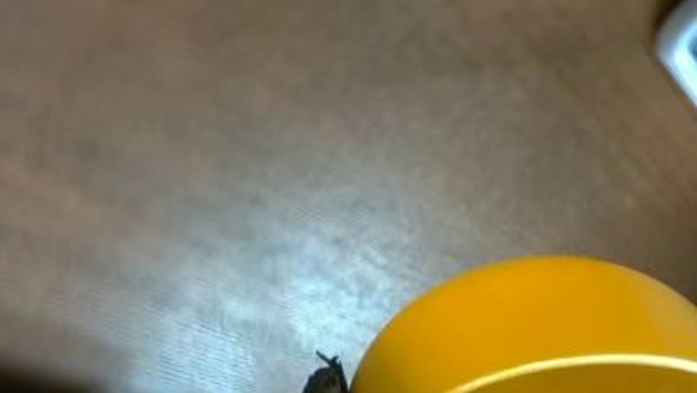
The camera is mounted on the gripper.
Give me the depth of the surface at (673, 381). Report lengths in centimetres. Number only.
9.9
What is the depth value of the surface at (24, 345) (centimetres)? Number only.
20.4
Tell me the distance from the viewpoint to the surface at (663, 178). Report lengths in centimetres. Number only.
26.5
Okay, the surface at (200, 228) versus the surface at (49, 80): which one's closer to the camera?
surface at (49, 80)
